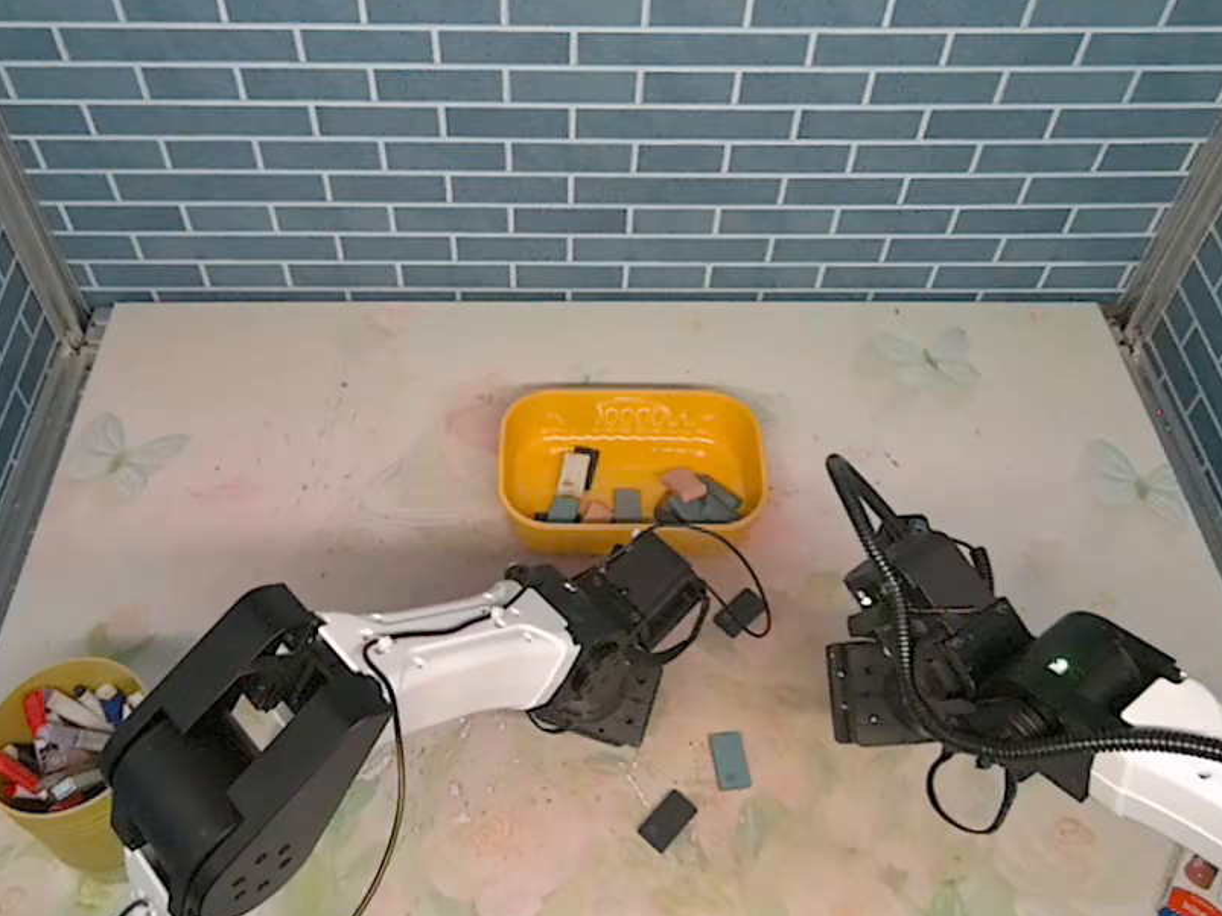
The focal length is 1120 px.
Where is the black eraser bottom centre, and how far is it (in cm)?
(673, 814), 88.3 cm
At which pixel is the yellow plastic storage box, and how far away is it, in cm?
(642, 434), 112.4 cm
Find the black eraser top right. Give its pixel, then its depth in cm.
(746, 606), 99.3 cm
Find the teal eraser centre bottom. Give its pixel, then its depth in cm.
(732, 772), 90.1 cm
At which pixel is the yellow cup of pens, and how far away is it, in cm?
(47, 764), 78.1 cm
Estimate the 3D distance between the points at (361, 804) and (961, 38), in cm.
84.2
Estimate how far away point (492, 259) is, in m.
1.22
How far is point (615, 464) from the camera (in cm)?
111.2
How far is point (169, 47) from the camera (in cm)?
101.7
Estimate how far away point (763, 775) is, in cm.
90.9
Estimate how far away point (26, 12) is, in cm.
99.1
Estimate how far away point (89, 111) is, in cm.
107.2
